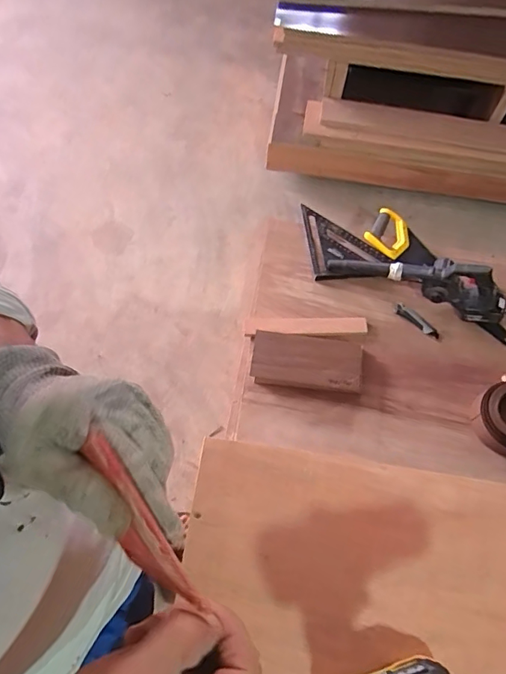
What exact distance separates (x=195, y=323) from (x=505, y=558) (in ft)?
3.967

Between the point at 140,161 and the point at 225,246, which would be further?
the point at 140,161

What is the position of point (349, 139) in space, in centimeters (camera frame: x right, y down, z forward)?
(31.0, -62.6, 154.9)

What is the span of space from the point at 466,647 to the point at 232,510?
25.5 cm

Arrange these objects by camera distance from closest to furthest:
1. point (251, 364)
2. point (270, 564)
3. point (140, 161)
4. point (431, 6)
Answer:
point (270, 564) < point (251, 364) < point (431, 6) < point (140, 161)

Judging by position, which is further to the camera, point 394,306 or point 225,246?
point 225,246

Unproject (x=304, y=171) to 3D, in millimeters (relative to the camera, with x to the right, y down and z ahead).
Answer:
(183, -589, 1721)

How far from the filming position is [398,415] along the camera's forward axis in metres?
1.247

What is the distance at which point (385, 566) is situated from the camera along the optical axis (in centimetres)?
44.0

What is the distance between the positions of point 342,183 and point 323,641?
1.562m

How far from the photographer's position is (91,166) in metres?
1.753

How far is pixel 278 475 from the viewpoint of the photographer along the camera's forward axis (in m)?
0.473

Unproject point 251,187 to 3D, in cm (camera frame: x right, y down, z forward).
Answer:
(-0.7, -50.2, 161.8)

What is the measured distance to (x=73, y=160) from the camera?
1.767 meters

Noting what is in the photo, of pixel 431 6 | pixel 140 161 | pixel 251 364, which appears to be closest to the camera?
pixel 251 364

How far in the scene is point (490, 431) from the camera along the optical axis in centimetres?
119.9

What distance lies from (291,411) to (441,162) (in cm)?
94.5

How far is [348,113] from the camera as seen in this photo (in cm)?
157.3

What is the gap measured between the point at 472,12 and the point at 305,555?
1.637 meters

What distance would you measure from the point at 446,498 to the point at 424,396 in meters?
0.836

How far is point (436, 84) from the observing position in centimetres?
149.5

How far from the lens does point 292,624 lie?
413mm

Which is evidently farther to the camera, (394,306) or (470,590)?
(394,306)
